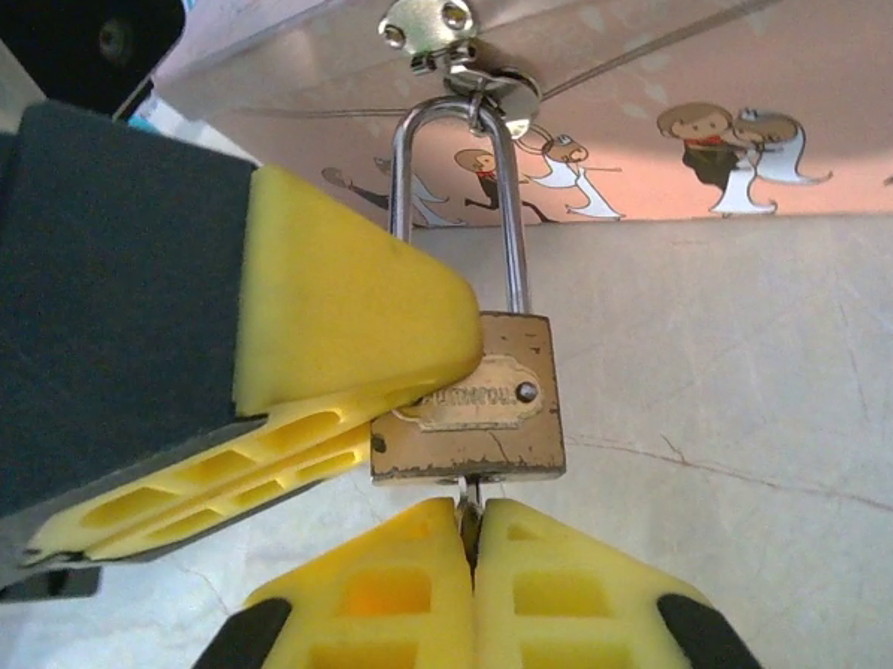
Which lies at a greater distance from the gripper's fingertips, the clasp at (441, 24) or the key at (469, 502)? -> The clasp.
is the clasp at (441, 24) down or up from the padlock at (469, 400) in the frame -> Up.
